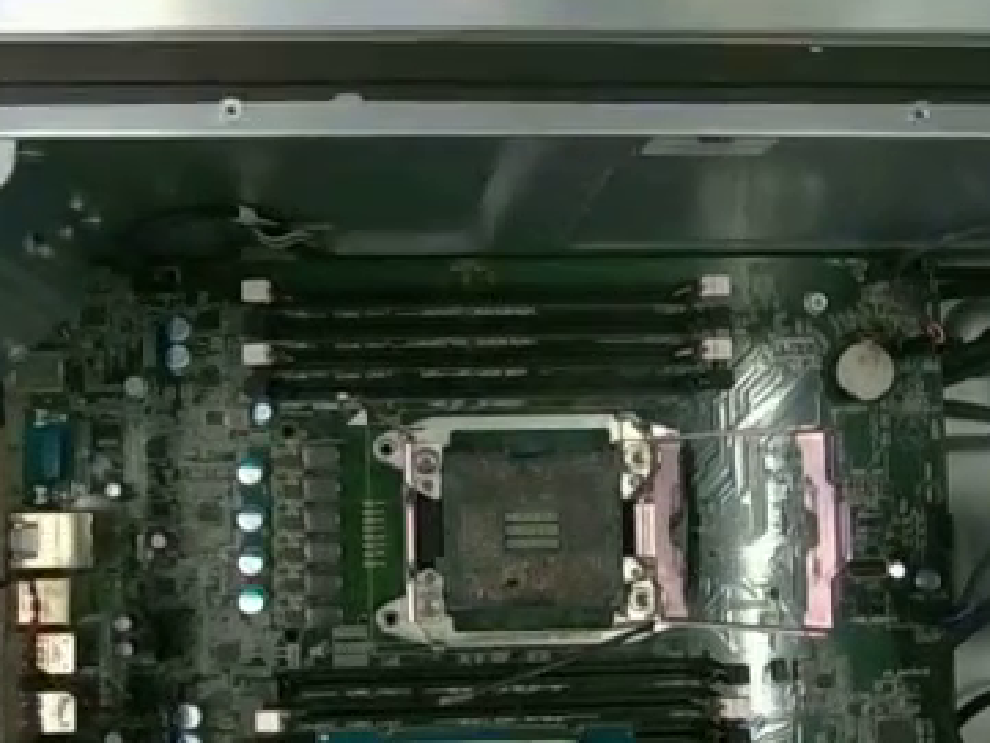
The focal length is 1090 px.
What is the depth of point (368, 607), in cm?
35.8
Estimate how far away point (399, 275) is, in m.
0.362
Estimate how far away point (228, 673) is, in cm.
35.5
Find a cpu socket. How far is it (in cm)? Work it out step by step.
Location: (541, 519)
Opposite edges: (408, 532), (679, 527)
Span in the image = √((679 − 408)² + (532 − 527)²) = 271 px
Real span ≈ 8.9 cm
Depth = focal length × real span / span in the image = 1090 × 8.9 / 271 = 35.8 cm
